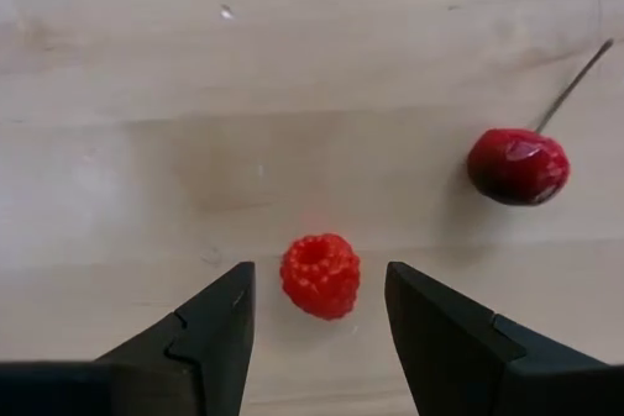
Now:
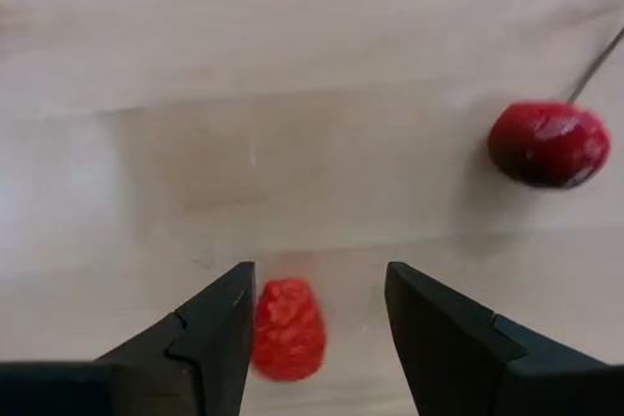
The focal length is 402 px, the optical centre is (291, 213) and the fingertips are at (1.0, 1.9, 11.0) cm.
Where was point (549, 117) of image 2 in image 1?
[518, 142]
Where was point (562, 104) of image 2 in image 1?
[530, 131]
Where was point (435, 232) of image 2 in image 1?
[420, 242]
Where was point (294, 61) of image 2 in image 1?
[299, 86]
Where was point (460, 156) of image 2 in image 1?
[441, 174]
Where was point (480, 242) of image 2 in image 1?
[461, 251]
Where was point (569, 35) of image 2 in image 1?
[535, 74]
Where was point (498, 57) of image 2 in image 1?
[476, 90]
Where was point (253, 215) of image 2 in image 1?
[257, 219]
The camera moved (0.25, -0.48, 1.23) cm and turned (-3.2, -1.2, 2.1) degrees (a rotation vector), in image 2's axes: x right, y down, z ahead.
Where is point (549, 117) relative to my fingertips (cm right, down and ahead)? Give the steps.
Match in image 1: (518, 142)
Lens distortion: small
Without the rotation = (518, 142) rotated by (3.2, 1.2, -2.1) degrees = (529, 109)
Parallax in x = 529 - 549 = -20 px
Pixels from centre = 529 - 291 = 238 px
Depth = (focal length * move right - pixels from centre * move ahead) / parallax = (402 * 0.25 - 238 * 1.23) / (-20) = (100.5 - 292.74) / (-20) = -192.24 / (-20) = 9.6 cm
Right of the camera = (x - centre x) * depth / focal length = (549 - 291) * 9.6 / 402 = 6.2 cm
Down from the camera = (y - centre y) * depth / focal length = (117 - 213) * 9.6 / 402 = -2.3 cm
From the fingertips = (right, down, depth) - fingertips = (6.2, -2.3, 9.6) - (1.0, 1.9, 11.0) = (5.2, -4.2, -1.4) cm
Between the fingers? no
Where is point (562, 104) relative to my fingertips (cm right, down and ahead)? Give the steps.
Match in image 1: (530, 131)
Lens distortion: small
Without the rotation = (530, 131) rotated by (3.2, 1.2, -2.1) degrees = (541, 97)
Parallax in x = 541 - 562 = -21 px
Pixels from centre = 541 - 291 = 250 px
Depth = (focal length * move right - pixels from centre * move ahead) / parallax = (402 * 0.25 - 250 * 1.23) / (-21) = (100.5 - 307.5) / (-21) = -207 / (-21) = 9.9 cm
Right of the camera = (x - centre x) * depth / focal length = (562 - 291) * 9.9 / 402 = 6.7 cm
Down from the camera = (y - centre y) * depth / focal length = (104 - 213) * 9.9 / 402 = -2.7 cm
From the fingertips = (right, down, depth) - fingertips = (6.7, -2.7, 9.9) - (1.0, 1.9, 11.0) = (5.7, -4.6, -1.1) cm
Between the fingers? no
